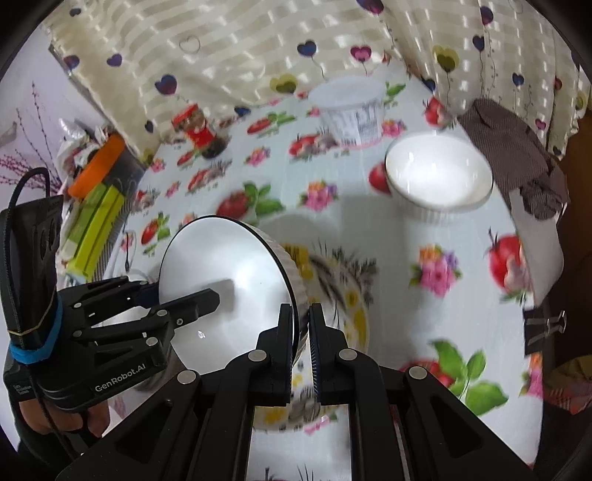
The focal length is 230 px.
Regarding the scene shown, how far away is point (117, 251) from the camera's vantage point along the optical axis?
0.51m

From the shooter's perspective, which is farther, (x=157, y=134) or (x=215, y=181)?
(x=157, y=134)

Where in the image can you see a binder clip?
(544, 326)

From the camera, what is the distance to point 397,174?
0.21 meters

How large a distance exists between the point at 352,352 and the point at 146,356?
0.325 feet

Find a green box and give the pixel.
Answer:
[96,225]

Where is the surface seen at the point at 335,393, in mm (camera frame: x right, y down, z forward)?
(13, 48, 65)

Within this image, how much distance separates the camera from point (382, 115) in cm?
27.6

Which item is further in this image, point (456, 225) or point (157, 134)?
point (157, 134)

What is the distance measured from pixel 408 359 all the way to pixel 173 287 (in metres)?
0.21

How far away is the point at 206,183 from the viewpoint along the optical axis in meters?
0.43

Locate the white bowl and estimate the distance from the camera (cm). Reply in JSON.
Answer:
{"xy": [225, 281], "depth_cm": 16.9}

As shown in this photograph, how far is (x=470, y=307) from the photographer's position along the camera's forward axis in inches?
6.57

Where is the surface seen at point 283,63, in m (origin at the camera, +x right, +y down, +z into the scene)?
(-0.028, -0.439, 0.400)

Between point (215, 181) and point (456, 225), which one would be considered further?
point (215, 181)

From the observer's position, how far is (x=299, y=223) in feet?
0.95

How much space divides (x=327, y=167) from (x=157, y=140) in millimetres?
589

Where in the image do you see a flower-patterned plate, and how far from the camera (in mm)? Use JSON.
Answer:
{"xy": [347, 296], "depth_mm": 181}

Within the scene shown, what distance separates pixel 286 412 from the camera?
0.16m

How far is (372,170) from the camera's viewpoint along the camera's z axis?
0.941 feet

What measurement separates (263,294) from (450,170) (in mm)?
248

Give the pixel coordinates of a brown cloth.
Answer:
(518, 155)
